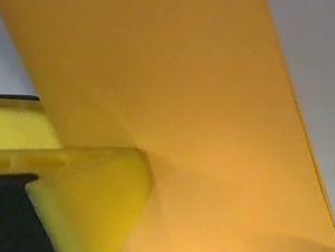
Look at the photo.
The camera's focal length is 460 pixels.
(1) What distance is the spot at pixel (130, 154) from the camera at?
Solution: The camera is 140 millimeters from the spot at pixel (130, 154).
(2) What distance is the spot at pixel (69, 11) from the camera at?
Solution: The camera is 137 millimeters from the spot at pixel (69, 11).
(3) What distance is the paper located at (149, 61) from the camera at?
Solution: The camera is 124 millimeters from the paper located at (149, 61).
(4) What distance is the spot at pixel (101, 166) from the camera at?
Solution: The camera is 127 millimeters from the spot at pixel (101, 166).
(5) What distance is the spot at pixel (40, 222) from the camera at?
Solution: The camera is 112 millimeters from the spot at pixel (40, 222).
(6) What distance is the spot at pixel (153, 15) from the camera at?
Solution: The camera is 115 millimeters from the spot at pixel (153, 15).
